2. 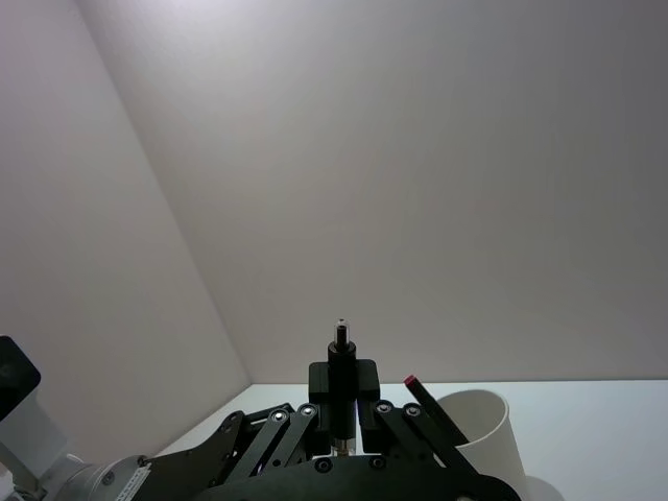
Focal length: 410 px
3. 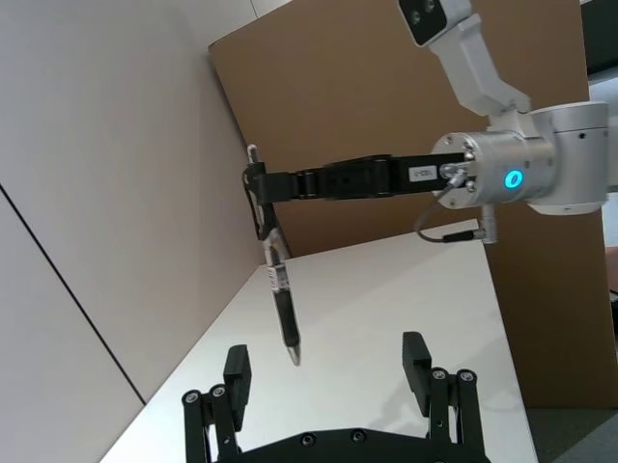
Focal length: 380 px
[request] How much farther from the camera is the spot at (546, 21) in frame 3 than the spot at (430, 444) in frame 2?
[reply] 51.3 centimetres
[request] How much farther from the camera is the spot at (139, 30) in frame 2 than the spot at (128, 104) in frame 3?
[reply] 15.5 centimetres
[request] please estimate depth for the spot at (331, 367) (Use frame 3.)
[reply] 52.0 centimetres
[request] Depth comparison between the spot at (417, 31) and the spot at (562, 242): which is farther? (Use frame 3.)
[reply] the spot at (562, 242)
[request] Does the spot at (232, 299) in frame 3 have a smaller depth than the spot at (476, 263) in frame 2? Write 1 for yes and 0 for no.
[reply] 0
